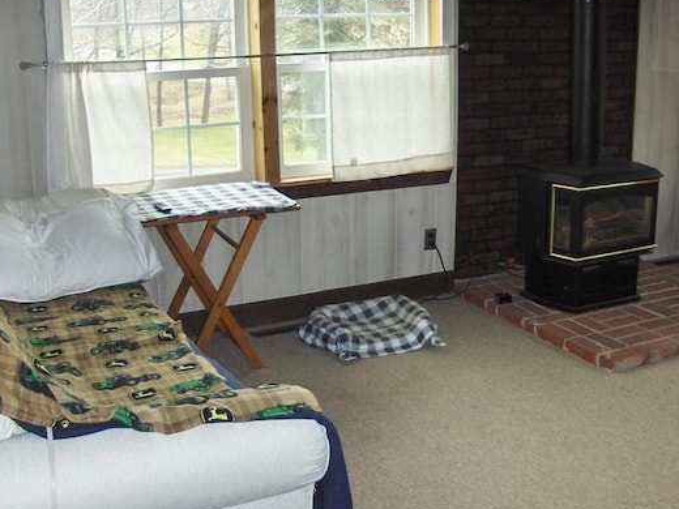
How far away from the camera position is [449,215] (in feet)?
16.2

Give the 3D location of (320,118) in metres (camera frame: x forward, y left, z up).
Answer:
(4.56, 0.10, 0.70)

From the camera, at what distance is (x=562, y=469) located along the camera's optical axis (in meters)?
3.09

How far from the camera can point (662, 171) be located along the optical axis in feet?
18.1

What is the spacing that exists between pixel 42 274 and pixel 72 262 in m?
0.12

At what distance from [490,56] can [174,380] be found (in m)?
2.97

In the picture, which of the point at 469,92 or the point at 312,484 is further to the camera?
the point at 469,92

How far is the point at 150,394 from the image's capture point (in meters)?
2.49

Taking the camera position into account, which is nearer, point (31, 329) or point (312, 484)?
point (312, 484)

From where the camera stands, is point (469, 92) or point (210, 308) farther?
point (469, 92)

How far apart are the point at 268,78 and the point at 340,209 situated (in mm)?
786

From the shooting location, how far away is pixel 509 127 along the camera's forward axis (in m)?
4.99

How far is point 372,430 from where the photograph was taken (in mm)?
3401

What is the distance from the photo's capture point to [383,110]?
4.52 metres

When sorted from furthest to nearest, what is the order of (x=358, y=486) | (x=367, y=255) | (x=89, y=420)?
(x=367, y=255)
(x=358, y=486)
(x=89, y=420)

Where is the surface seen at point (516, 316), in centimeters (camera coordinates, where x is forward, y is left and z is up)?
(446, -88, -31)

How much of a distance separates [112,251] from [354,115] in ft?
5.10

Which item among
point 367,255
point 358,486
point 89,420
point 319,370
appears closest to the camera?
point 89,420

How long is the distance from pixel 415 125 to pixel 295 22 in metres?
0.82

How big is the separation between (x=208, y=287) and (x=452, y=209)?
5.28ft

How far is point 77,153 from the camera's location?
3871mm

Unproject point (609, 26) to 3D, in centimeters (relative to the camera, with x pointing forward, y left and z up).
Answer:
(513, -155, 131)

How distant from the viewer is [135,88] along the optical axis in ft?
12.9
